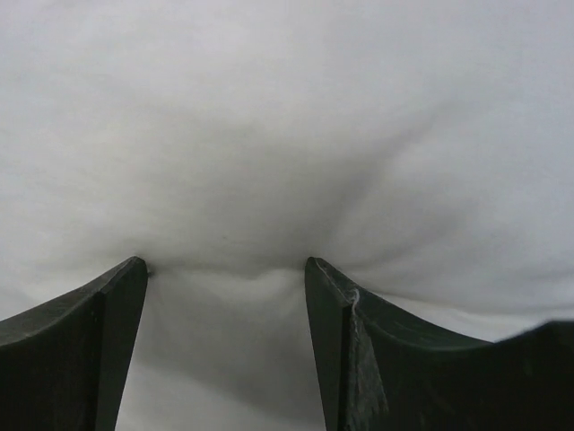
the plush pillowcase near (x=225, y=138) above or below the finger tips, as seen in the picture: above
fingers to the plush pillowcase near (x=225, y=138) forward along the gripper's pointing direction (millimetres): 25
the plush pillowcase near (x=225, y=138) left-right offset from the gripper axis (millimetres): 2 right
